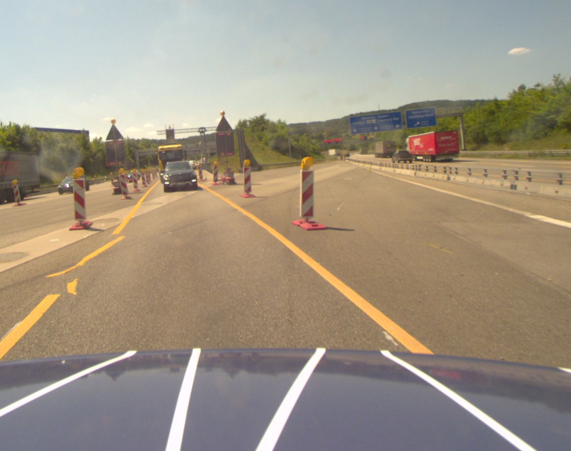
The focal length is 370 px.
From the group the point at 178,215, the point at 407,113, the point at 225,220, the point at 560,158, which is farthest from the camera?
the point at 407,113

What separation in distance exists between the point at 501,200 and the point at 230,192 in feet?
37.1

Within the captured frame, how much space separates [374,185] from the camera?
75.4ft

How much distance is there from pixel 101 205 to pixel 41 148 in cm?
5896

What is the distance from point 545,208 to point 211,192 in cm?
1350

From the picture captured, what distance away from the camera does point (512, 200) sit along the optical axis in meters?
14.8

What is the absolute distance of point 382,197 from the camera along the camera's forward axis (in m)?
16.3

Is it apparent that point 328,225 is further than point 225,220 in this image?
No

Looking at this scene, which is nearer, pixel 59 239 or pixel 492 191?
pixel 59 239

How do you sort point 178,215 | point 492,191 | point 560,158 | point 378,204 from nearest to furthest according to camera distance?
point 178,215 → point 378,204 → point 492,191 → point 560,158

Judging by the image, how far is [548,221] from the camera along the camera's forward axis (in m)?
10.6

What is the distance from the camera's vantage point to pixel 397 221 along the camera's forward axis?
1069 cm

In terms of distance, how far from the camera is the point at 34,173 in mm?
27613

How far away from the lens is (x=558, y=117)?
182ft

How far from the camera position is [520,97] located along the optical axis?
66186 mm

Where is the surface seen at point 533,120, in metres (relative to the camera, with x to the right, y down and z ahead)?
(32.15, -14.74, 57.44)

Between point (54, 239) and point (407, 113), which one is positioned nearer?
point (54, 239)

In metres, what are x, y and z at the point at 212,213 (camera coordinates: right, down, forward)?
(-2.49, -0.38, 12.01)

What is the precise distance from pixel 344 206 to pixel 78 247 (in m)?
9.03

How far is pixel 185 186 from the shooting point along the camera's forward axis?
19188 mm

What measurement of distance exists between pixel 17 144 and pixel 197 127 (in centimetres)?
3216

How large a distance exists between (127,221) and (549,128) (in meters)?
61.5

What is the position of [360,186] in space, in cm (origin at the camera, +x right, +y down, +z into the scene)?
(396, -231, 2240)
